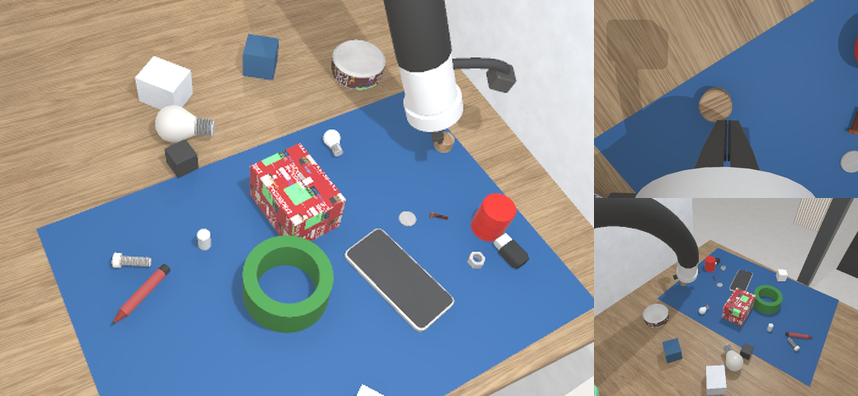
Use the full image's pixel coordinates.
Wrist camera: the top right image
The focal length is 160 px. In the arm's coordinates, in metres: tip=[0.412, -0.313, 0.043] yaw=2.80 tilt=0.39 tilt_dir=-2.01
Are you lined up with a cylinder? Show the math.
Cylinder: at (715, 105)
Going straight down, the gripper lands at: (727, 113)
Gap right in the image ≈ -0.010 m
Gap up in the image ≈ 0.012 m
Image right, in the arm's axes = (cos(yaw), sin(yaw)) = (cos(2.80), sin(2.80)) = (-0.942, 0.335)
Image up, in the arm's axes = (-sin(yaw), cos(yaw)) = (-0.335, -0.942)
Move = gap right × image right + gap up × image up = -0.010 × (-0.942, 0.335) + 0.012 × (-0.335, -0.942) = (0.005, -0.015) m
Target = tip + move = (0.412, -0.313) + (0.005, -0.015) = (0.417, -0.328) m
Distance to move = √(0.005² + (-0.015)²) = 0.016 m
Lined up (within 0.02 m)? 0.016 < 0.02, so yes
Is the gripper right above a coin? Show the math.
Coin: at (850, 162)
Going straight down, the gripper lands at: (727, 113)
Gap right in the image ≈ 0.124 m
Gap up in the image ≈ -0.048 m
Image right, in the arm's axes = (cos(yaw), sin(yaw)) = (cos(2.80), sin(2.80)) = (-0.942, 0.335)
Image up, in the arm's axes = (-sin(yaw), cos(yaw)) = (-0.335, -0.942)
Move = gap right × image right + gap up × image up = 0.124 × (-0.942, 0.335) + (-0.048) × (-0.335, -0.942) = (-0.101, 0.087) m
Target = tip + move = (0.412, -0.313) + (-0.101, 0.087) = (0.311, -0.226) m
Distance to move = √((-0.101)² + 0.087²) = 0.133 m
Lined up (within 0.02 m)? 0.133 ≥ 0.02, so no
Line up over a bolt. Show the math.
Bolt: at (854, 125)
Going straight down, the gripper lands at: (727, 113)
Gap right in the image ≈ 0.119 m
Gap up in the image ≈ -0.010 m
Image right, in the arm's axes = (cos(yaw), sin(yaw)) = (cos(2.80), sin(2.80)) = (-0.942, 0.335)
Image up, in the arm's axes = (-sin(yaw), cos(yaw)) = (-0.335, -0.942)
Move = gap right × image right + gap up × image up = 0.119 × (-0.942, 0.335) + (-0.010) × (-0.335, -0.942) = (-0.109, 0.049) m
Target = tip + move = (0.412, -0.313) + (-0.109, 0.049) = (0.303, -0.264) m
Distance to move = √((-0.109)² + 0.049²) = 0.120 m
Already lined up (within 0.02 m)? 0.120 ≥ 0.02, so no
